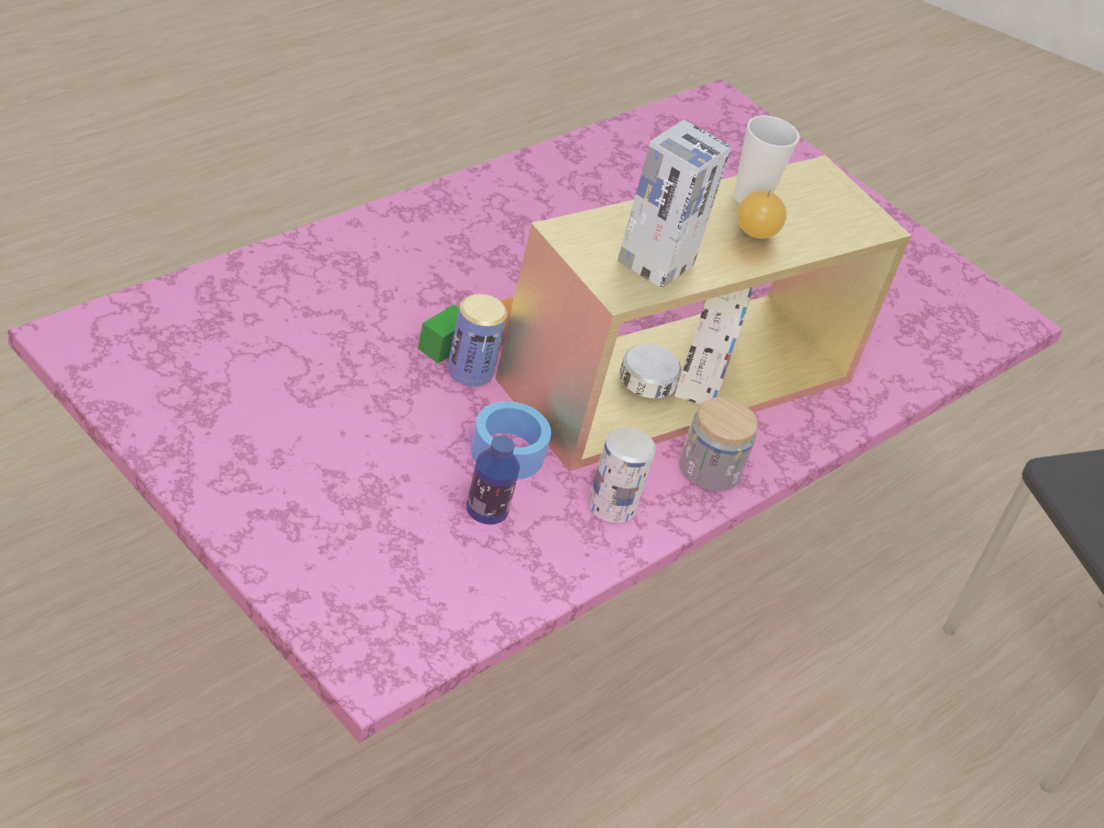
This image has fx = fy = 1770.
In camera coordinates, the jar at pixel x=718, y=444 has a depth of 2.4 m.
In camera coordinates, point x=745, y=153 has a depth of 2.4 m.
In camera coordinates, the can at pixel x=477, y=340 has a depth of 2.4 m.
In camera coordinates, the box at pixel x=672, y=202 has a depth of 2.2 m.
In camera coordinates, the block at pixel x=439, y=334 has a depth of 2.5 m.
